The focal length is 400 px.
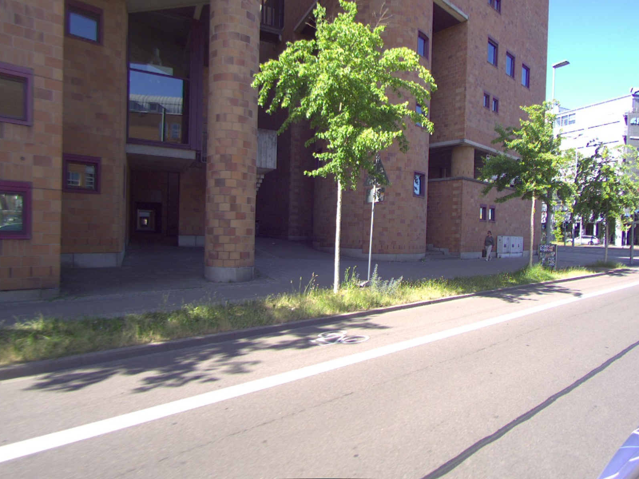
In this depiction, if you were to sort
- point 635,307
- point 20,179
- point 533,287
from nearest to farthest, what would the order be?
point 20,179, point 635,307, point 533,287

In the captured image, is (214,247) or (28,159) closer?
(28,159)

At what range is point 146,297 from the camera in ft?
26.2

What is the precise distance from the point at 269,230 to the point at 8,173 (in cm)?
2086

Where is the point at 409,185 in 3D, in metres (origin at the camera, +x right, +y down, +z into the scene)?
(4.31, -2.48, 18.77)

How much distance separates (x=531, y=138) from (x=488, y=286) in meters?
7.23

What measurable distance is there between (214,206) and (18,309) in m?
4.61

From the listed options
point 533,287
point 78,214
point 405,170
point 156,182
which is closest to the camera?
point 78,214

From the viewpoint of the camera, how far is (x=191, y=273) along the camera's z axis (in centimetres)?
1096

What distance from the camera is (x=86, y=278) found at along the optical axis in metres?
9.49

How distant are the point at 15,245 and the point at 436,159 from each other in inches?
1022

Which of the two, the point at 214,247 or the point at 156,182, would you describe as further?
the point at 156,182

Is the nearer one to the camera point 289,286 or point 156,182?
point 289,286

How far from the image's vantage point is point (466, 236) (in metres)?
22.3

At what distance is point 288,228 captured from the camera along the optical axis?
79.7ft

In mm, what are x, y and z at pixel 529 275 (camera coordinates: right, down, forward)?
(7747, 1276, 14454)

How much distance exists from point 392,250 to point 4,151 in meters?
14.7

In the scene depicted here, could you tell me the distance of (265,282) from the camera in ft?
34.1

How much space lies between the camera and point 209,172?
10.3 meters

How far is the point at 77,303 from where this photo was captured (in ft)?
23.7

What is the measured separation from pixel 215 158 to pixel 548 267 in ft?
43.5

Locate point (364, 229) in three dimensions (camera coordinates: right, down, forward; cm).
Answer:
(212, -47, 1849)

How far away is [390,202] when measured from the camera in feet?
60.5
